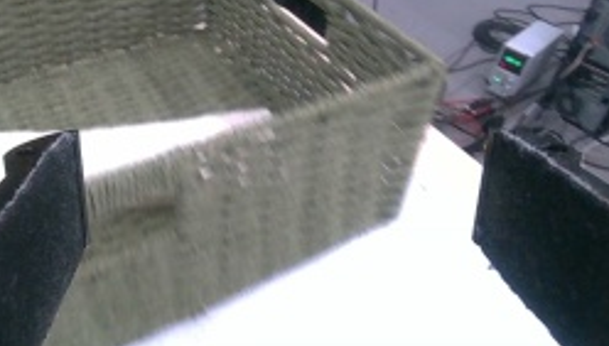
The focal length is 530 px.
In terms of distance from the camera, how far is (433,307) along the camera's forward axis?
321 millimetres

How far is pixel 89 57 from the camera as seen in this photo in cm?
43.5

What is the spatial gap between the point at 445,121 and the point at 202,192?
4.339ft

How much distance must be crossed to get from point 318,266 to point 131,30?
26.4 centimetres

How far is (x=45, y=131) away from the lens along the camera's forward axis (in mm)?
373

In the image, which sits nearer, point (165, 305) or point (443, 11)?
point (165, 305)

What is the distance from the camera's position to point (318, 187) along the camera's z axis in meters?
0.285

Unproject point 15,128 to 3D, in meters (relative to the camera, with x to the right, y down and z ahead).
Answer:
(-0.215, -0.033, 0.371)

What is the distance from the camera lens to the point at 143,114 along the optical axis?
398mm

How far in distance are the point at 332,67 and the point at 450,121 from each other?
118.5 cm

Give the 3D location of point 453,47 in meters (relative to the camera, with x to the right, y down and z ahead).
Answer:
(0.477, -0.411, 1.806)

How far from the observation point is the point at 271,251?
0.978ft

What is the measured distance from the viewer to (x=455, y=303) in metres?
0.326

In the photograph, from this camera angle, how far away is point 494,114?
1503 mm

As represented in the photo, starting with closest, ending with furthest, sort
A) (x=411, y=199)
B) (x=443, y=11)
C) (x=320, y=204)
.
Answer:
(x=320, y=204) → (x=411, y=199) → (x=443, y=11)

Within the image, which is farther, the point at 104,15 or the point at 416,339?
the point at 104,15

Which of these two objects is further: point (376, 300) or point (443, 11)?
point (443, 11)

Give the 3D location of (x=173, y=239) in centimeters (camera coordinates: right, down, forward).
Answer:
(-6.1, 3.1, 24.2)

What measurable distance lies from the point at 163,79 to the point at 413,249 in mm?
236

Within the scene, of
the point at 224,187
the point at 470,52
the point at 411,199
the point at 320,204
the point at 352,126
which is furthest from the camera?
the point at 470,52

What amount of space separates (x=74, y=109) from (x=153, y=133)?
0.087 metres

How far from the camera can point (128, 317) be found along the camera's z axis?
0.856ft

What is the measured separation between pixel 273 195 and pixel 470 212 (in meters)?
0.168
